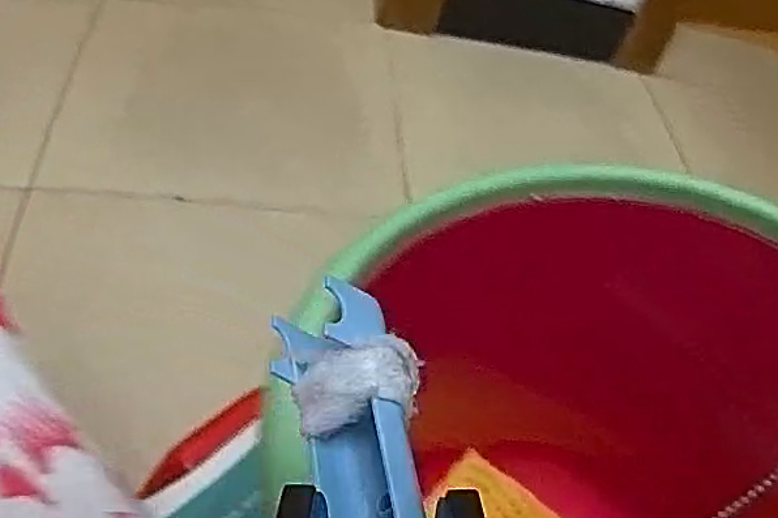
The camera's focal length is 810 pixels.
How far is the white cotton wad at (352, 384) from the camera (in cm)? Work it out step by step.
Physical span ≈ 2.2 cm
Endpoints: (294, 399), (419, 367)
Span in pixels = √((419 − 294)² + (399 − 367)²) = 129 px
Depth = focal length × physical span / span in pixels = 810 × 2.2 / 129 = 13.8 cm
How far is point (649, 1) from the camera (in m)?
1.326
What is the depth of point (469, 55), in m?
1.345
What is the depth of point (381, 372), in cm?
12.8
